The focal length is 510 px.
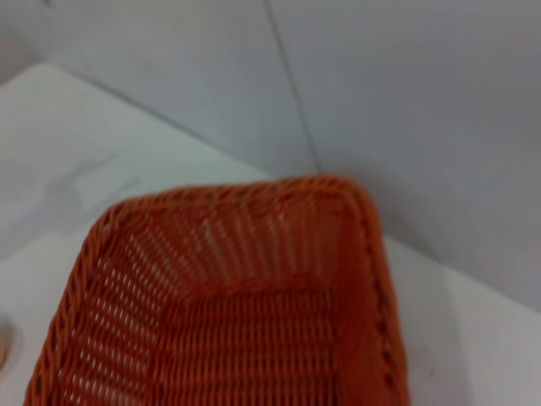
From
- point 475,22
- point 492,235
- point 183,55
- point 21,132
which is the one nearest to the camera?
point 475,22

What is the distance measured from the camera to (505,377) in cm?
30.9

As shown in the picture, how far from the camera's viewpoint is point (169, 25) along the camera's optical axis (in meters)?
0.401

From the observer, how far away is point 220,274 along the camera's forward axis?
397mm

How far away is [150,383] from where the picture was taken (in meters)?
0.362

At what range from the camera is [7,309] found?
45.6 centimetres

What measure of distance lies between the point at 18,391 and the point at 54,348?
122 mm

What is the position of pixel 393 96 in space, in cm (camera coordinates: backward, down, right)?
(-27.4, -5.7, 6.3)

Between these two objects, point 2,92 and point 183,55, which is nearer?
point 183,55

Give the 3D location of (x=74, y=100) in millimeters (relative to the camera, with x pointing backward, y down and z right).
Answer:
(-672, -135, -262)

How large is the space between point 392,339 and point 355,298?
5.9 centimetres

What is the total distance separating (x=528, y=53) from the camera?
0.653ft

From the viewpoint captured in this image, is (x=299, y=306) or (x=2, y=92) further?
(x=2, y=92)

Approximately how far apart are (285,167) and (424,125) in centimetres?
18.1

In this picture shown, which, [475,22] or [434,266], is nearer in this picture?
[475,22]

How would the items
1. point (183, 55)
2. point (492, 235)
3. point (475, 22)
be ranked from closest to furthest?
1. point (475, 22)
2. point (492, 235)
3. point (183, 55)

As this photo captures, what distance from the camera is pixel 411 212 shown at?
34.9 centimetres

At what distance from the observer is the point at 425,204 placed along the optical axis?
0.330 metres

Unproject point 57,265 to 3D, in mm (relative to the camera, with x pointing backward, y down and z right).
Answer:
(-475, 56, -201)

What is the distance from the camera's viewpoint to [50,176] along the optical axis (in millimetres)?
573

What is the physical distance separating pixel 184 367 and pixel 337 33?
248 millimetres

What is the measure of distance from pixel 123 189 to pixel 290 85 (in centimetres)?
25.6

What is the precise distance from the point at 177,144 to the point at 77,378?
0.961 feet
